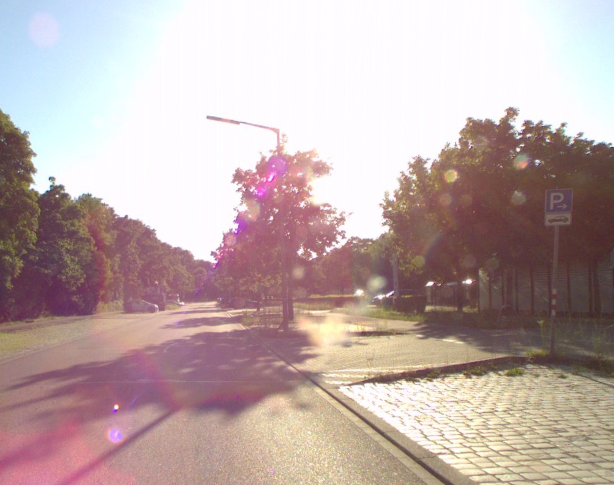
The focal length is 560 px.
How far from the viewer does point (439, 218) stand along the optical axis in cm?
3568

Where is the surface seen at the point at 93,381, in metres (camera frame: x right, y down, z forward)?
(-3.94, 2.51, 9.58)

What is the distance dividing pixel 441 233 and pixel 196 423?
26937mm

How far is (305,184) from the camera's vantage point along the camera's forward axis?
3197 centimetres

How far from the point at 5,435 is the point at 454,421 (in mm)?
5157

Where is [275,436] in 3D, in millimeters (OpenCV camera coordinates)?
(-369, 2100, 6034)

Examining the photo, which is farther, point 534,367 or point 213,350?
point 213,350

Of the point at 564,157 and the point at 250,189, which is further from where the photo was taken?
the point at 250,189

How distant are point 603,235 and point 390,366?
15.3 meters

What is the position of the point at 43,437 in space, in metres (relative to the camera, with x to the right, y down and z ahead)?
(-2.90, 2.11, 5.55)

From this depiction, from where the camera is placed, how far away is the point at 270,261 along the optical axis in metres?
31.3

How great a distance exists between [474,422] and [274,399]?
2.70 metres

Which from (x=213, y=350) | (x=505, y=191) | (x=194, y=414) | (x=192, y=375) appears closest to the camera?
(x=194, y=414)

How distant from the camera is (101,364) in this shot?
481 inches

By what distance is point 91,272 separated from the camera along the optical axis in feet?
175

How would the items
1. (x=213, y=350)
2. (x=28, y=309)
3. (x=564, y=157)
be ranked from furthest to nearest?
(x=28, y=309) > (x=564, y=157) > (x=213, y=350)

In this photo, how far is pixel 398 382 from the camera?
31.4 ft

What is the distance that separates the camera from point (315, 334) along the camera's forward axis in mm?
20176

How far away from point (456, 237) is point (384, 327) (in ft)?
29.5

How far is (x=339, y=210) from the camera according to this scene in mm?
34702

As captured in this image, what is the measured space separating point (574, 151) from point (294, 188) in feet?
45.2

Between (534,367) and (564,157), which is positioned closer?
(534,367)

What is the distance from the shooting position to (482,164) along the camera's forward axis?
28302 mm
